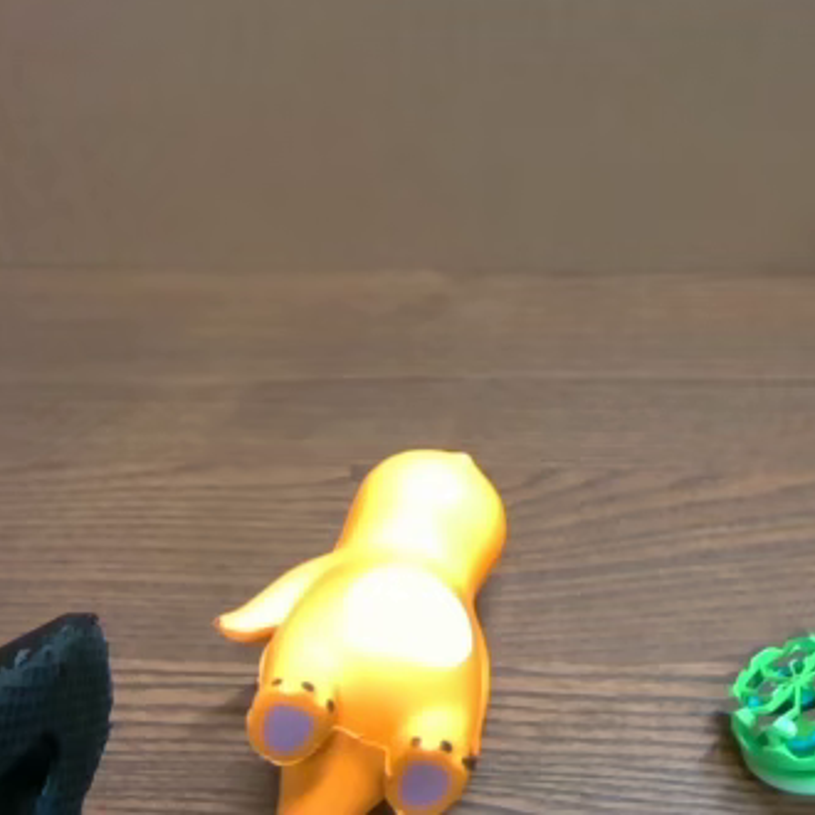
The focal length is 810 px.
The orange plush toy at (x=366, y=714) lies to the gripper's left.
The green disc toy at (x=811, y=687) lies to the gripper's right.
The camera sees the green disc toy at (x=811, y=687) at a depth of 0.25 metres.
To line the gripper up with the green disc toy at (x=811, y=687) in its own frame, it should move 0.10 metres right and 0.12 metres down.
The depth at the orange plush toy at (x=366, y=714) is 0.21 metres.
